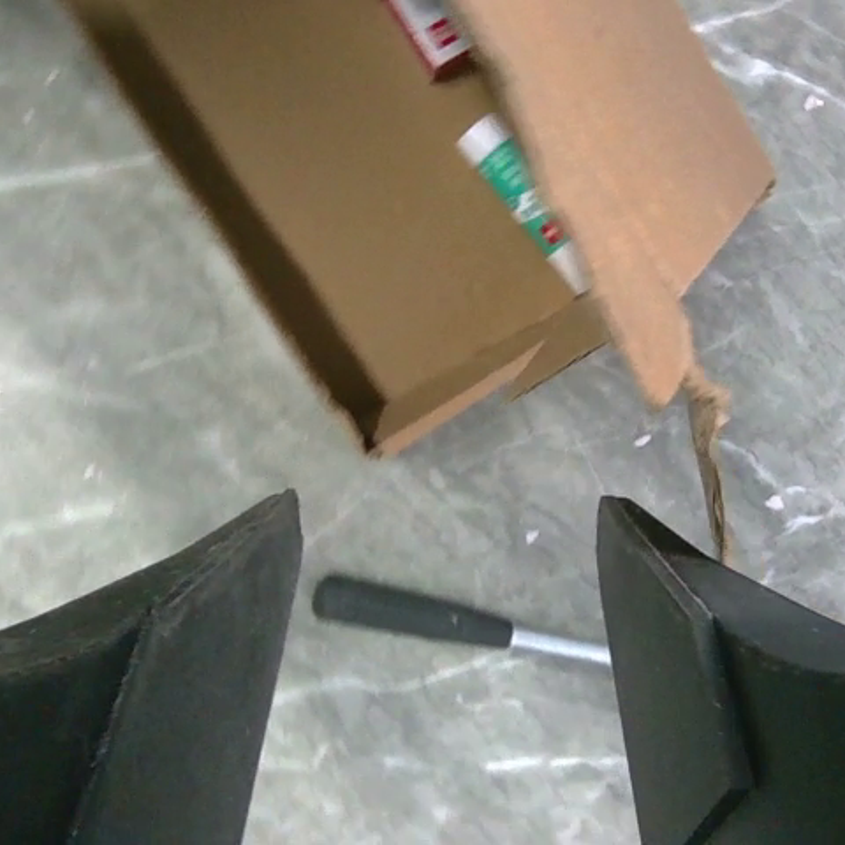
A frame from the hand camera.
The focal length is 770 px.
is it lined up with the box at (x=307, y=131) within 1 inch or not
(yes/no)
no

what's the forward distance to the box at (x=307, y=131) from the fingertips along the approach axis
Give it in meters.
about 0.202 meters

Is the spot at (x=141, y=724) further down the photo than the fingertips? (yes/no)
yes

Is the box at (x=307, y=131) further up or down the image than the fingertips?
up

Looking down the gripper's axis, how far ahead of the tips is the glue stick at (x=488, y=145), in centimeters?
about 20.9 centimeters

